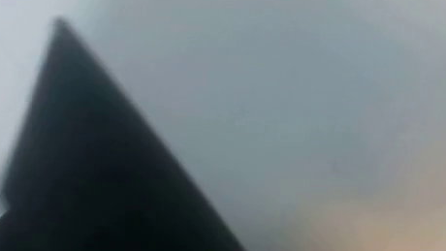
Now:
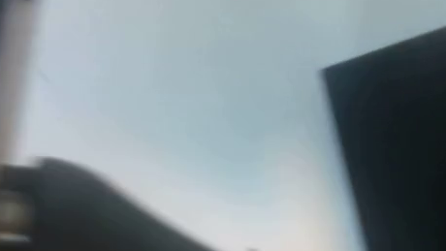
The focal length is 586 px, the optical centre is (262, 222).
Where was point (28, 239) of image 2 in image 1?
out of view
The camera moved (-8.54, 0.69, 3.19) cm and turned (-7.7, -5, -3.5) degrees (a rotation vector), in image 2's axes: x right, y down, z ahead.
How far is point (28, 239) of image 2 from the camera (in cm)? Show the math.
Match in image 1: out of view, so can't triangulate
Depth ≈ 12.0 cm
